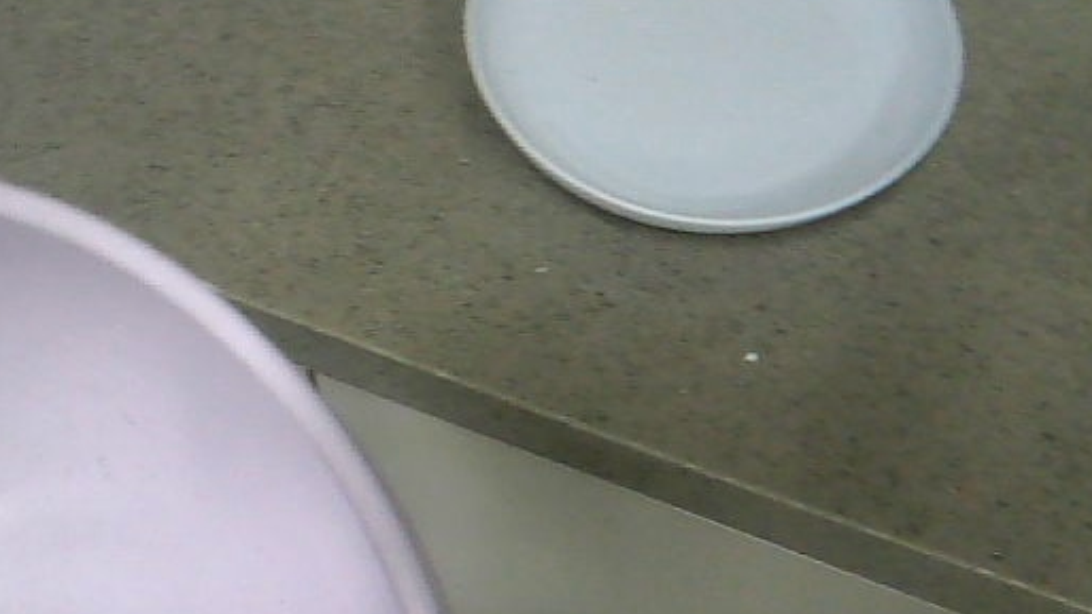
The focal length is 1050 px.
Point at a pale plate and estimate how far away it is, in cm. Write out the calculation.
Location: (712, 88)
Edges: (483, 100), (959, 100)
Size in the image = 959 - 483 = 476 px
Real size ~ 20.9 cm
Depth = focal length * real size / size in the image = 1050 * 20.9 / 476 = 46.1 cm
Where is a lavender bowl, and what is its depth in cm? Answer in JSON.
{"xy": [64, 606], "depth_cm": 15.7}
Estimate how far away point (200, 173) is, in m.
0.464
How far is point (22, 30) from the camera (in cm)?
50.0
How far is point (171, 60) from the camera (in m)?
0.492
